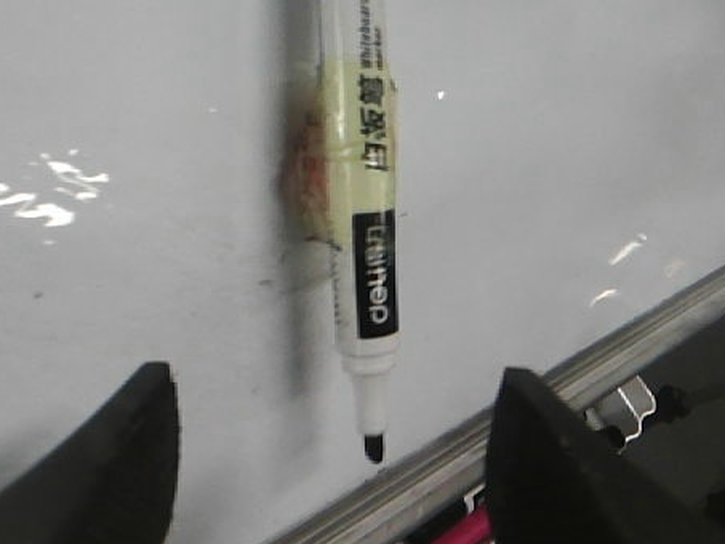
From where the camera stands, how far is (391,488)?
0.225 meters

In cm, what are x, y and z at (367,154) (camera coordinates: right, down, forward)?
(0.1, -2.7, 17.9)

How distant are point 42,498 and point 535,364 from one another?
20.8 cm

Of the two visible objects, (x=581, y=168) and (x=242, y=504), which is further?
(x=581, y=168)

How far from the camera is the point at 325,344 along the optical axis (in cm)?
20.5

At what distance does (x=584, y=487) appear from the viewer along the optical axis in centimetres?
8.5

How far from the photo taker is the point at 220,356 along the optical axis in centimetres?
18.6

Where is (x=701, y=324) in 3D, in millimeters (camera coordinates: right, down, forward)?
(139, 21, 335)

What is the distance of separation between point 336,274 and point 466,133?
6.9 cm

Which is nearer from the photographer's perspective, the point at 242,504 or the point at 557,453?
the point at 557,453

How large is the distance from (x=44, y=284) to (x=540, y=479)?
4.21 inches

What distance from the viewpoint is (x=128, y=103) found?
0.534ft

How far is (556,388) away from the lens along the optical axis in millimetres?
271

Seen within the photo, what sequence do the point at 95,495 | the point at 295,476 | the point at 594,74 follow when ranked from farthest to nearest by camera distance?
the point at 594,74
the point at 295,476
the point at 95,495

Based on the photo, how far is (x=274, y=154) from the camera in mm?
187

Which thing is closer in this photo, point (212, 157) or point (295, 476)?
point (212, 157)

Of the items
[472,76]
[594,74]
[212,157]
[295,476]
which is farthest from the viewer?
[594,74]

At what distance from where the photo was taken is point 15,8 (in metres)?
0.146

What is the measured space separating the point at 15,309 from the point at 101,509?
0.294 feet

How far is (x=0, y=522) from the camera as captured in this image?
7.4 centimetres

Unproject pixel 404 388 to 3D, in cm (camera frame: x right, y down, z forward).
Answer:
(1.2, 3.2, 22.6)

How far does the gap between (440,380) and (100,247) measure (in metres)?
0.111

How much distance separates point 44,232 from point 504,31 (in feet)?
0.478
